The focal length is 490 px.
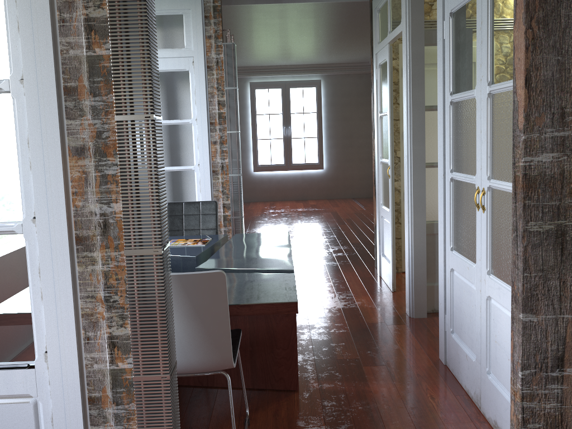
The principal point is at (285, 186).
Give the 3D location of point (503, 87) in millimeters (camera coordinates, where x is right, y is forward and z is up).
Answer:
(927, 2113, 425)

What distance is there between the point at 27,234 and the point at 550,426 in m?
1.69

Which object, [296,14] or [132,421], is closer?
[132,421]

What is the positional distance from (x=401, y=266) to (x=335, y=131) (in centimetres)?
640

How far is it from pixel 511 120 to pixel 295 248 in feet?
14.7

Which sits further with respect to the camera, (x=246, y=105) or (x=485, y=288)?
(x=246, y=105)

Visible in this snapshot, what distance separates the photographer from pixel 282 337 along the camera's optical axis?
2743 millimetres

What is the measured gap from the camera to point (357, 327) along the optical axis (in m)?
3.66

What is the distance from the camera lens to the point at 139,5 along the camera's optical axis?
1.42 metres

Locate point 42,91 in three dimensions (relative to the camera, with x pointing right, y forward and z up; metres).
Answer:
(-0.72, 1.46, 0.28)

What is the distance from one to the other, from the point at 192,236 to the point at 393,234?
1.76 meters

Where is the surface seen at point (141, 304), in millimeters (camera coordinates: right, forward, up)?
(-440, 1501, -358)

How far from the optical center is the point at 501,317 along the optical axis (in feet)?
7.35

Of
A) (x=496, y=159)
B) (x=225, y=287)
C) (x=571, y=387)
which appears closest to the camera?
(x=571, y=387)

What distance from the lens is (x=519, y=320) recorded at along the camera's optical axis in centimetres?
146

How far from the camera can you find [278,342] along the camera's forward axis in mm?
2749

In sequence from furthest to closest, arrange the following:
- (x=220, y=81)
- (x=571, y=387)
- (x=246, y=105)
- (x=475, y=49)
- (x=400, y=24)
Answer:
1. (x=246, y=105)
2. (x=220, y=81)
3. (x=400, y=24)
4. (x=475, y=49)
5. (x=571, y=387)

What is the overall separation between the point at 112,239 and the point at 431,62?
2959mm

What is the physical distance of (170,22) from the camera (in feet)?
15.8

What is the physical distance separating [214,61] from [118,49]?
3.18 meters

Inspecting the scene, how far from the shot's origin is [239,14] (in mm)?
6314

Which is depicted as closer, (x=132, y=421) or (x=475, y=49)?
(x=132, y=421)

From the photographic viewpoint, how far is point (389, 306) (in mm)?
4066
